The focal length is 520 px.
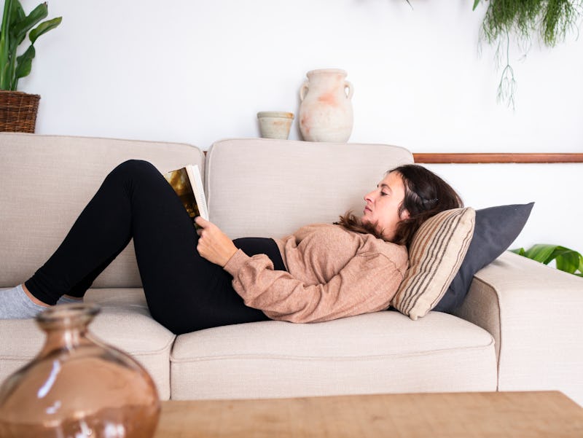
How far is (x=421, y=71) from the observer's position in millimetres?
2260

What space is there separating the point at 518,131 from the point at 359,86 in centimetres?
74

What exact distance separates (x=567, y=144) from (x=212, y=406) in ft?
7.22

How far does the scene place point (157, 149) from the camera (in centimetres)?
175

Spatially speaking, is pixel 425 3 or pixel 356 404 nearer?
pixel 356 404

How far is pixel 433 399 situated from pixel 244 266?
628 millimetres

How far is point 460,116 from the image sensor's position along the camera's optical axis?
7.52 feet

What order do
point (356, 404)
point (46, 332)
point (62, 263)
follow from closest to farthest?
point (46, 332), point (356, 404), point (62, 263)

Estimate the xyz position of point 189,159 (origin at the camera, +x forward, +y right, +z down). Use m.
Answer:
(1.78, -0.35, -0.20)

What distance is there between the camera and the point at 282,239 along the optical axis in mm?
1572

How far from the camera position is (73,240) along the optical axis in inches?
47.8

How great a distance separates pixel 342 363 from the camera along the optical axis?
1126 millimetres

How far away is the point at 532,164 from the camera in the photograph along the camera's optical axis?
2.29m

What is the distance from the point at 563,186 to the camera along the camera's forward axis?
231 cm

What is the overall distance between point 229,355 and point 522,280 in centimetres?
74

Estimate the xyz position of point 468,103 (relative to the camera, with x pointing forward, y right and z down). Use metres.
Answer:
(2.29, 0.78, -0.51)

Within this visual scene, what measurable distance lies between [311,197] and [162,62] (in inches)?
37.1

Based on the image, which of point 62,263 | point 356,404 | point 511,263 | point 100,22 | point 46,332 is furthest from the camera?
point 100,22

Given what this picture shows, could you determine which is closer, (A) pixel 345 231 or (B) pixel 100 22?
(A) pixel 345 231

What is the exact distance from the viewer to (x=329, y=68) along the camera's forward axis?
2.06 m

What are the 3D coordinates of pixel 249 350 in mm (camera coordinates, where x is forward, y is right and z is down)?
(1121, -91, 284)

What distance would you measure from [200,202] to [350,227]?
429 millimetres

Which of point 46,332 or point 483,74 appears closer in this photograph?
point 46,332
